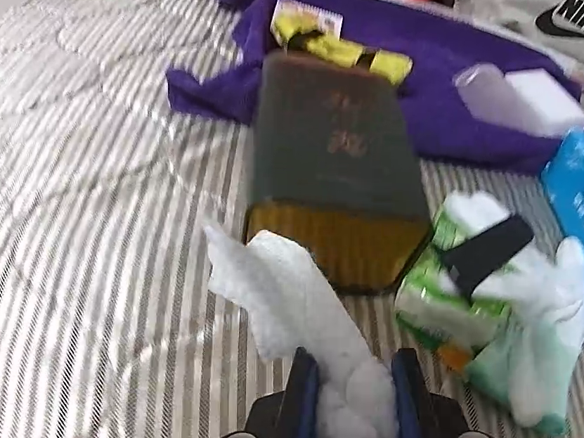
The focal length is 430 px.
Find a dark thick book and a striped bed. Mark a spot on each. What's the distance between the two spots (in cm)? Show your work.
Dark thick book: at (336, 164), depth ≈ 18.0 cm
Striped bed: at (9, 291), depth ≈ 16.1 cm
Gap in the image plane ≈ 17.0 cm
Depth gap = 18.0 − 16.1 = 1.9 cm
Total distance = √(gap in the image plane² + depth gap²) = √(17.0² + 1.9²) = 17.1 cm
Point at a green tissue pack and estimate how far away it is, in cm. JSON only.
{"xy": [443, 291], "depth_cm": 20.3}
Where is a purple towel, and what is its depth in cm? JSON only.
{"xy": [431, 93], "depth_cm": 35.9}
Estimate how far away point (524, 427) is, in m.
0.20
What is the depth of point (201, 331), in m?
0.18
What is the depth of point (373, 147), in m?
0.19
